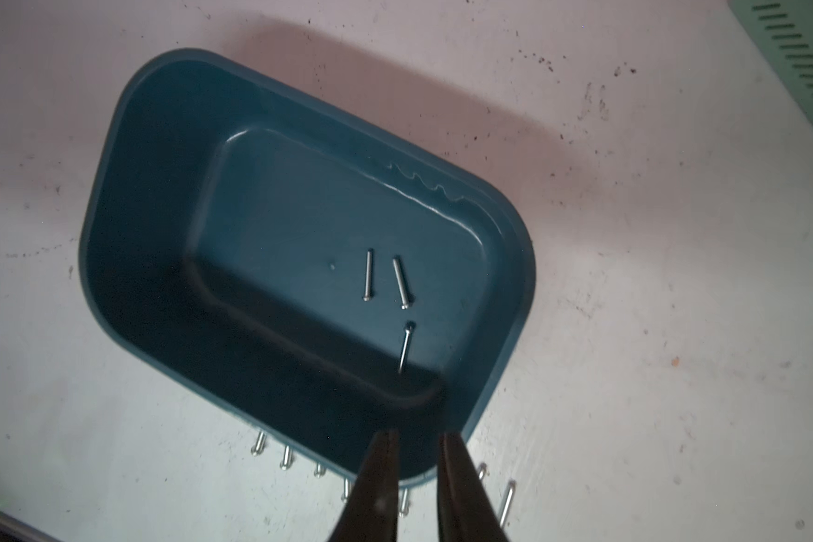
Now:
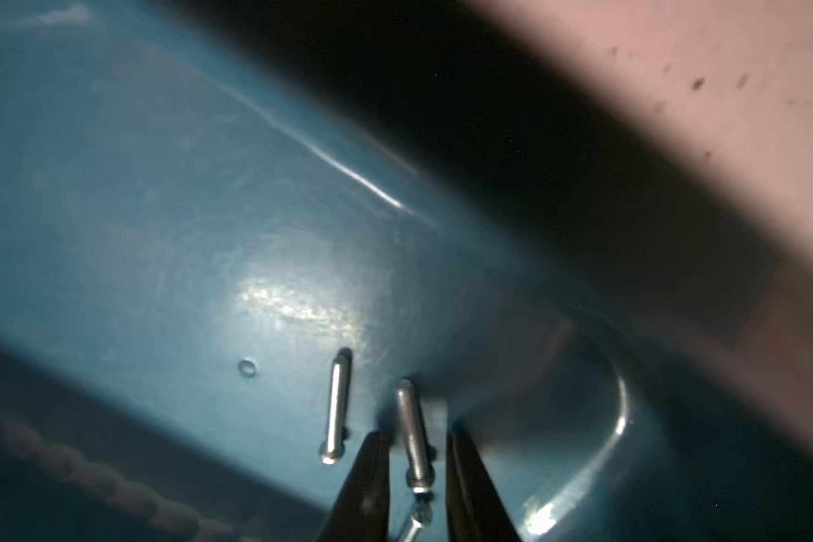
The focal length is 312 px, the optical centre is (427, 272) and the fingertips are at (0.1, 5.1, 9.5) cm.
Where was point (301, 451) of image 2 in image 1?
[354, 306]
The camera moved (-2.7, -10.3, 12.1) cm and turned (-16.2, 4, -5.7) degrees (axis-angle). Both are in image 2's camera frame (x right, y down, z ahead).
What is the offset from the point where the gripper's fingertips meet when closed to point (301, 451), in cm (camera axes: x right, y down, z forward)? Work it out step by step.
Match in image 1: (354, 306)
Lens distortion: small
Without the rotation = (354, 306) rotated by (16.2, -4, 5.7) degrees = (331, 208)
Disparity in y = 208 - 451 = -243 px
Pixels from centre = 208 - 272 = -64 px
Depth = (focal length × move down - pixels from centre × move ahead) / disparity = (312 × (-10.3) - (-64) × 12.1) / (-243) = (-3213.6 - (-774.4)) / (-243) = -2439.2 / (-243) = 10.0 cm
Right of the camera ≈ -4.0 cm
Down from the camera ≈ 5.3 cm
Offset = (right, down, depth) - fingertips = (-4.0, 5.3, 10.0) - (0.1, 5.1, 9.5) = (-4.1, 0.2, 0.5) cm
If I closed now, would that point be between the fingertips? maybe
